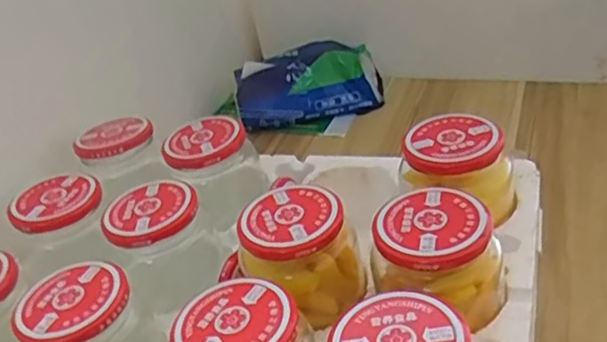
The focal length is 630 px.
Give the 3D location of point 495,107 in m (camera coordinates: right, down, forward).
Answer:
(0.239, -0.079, 0.784)

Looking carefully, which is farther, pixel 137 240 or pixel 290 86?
pixel 290 86

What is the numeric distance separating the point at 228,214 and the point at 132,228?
0.102 meters

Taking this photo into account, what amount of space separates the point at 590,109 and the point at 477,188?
30.6cm

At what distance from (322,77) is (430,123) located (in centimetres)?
31.2

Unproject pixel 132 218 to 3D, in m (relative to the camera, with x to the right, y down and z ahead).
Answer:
(-0.123, 0.035, 0.454)

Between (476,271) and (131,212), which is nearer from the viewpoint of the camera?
(476,271)

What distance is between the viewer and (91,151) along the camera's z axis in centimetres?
54.8

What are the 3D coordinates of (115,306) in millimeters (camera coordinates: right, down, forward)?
(-115, 83, 387)

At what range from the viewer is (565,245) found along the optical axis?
21.65 inches

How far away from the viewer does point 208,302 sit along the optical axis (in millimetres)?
367

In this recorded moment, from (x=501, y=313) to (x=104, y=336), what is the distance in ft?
0.797

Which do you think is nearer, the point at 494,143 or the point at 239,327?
the point at 239,327

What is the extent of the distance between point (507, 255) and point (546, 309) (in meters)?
0.093

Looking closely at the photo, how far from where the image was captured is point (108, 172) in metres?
0.562

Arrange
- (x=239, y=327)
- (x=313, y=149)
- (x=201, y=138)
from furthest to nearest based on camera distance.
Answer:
(x=313, y=149), (x=201, y=138), (x=239, y=327)

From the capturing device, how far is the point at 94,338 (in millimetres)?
381

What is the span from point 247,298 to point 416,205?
12.2cm

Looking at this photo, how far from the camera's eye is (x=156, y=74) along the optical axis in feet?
2.455

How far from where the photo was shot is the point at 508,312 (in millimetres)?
388

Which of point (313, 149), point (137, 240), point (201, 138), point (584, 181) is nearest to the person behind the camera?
point (137, 240)

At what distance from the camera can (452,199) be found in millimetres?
399

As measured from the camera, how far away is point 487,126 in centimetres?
45.7
